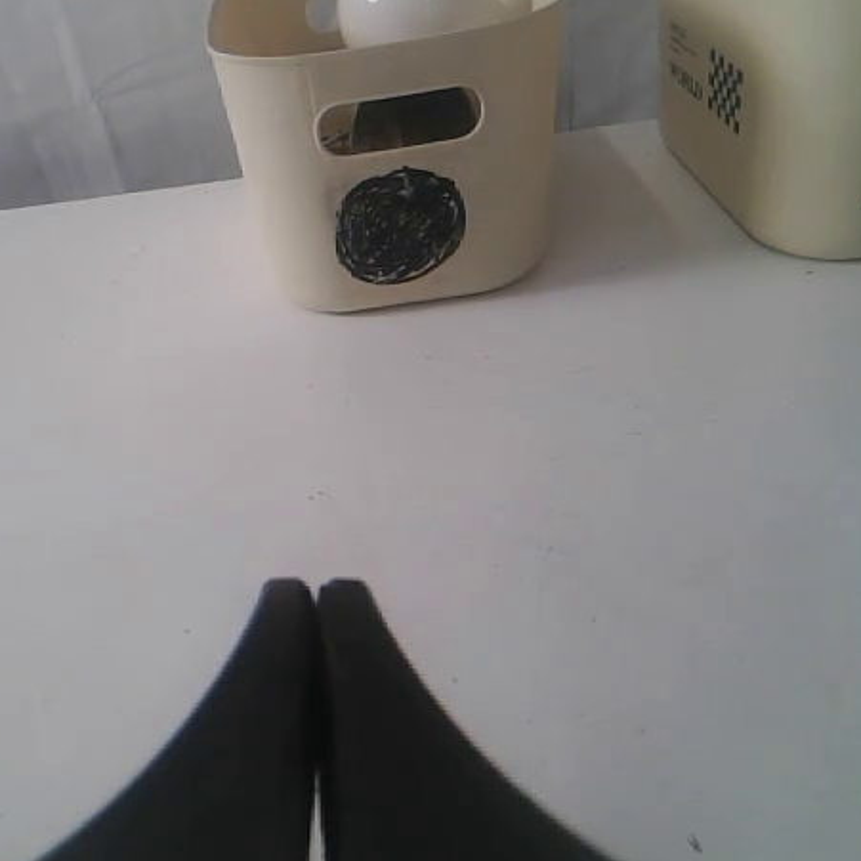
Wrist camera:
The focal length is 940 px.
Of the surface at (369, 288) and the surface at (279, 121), the surface at (369, 288) is lower.
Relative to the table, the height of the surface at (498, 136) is 9.4 cm.
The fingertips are 16.0 cm off the table.
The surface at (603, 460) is 0.0 cm above the table.
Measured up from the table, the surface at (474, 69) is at 12.8 cm.
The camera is 25.2 cm above the table.
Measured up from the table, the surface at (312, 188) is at 8.2 cm.
